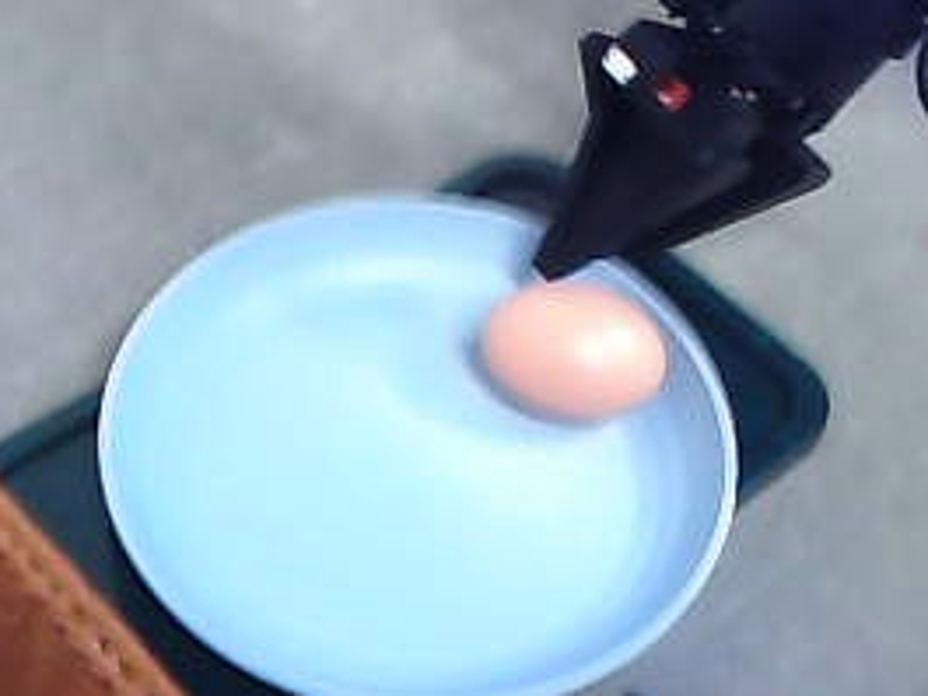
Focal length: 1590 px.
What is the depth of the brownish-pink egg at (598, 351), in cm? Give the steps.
Actual span ~ 6.3 cm
Endpoints: (481, 351), (667, 351)
Apparent span = 667 - 481 = 186 px
Depth = focal length * actual span / apparent span = 1590 * 6.3 / 186 = 53.9 cm
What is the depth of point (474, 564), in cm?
51.0
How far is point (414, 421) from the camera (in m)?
0.545
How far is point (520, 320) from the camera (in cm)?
54.4
